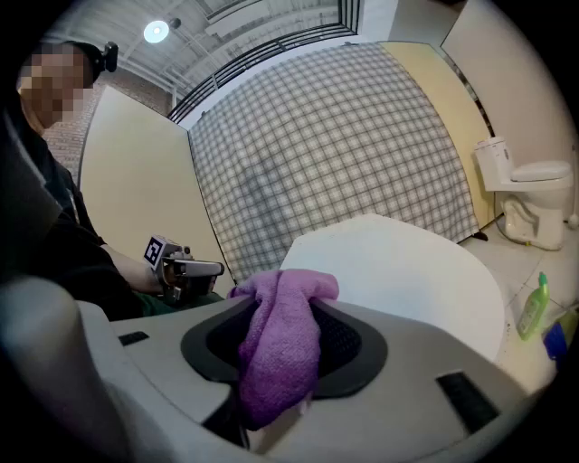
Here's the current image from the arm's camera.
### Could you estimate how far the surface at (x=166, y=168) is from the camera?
Roughly 775 mm

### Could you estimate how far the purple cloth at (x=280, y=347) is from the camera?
Roughly 65 mm

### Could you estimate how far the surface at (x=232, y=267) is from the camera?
Roughly 1067 mm

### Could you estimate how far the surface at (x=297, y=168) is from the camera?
Roughly 778 mm

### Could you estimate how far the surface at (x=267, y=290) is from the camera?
Roughly 91 mm

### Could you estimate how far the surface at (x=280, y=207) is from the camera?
Roughly 841 mm

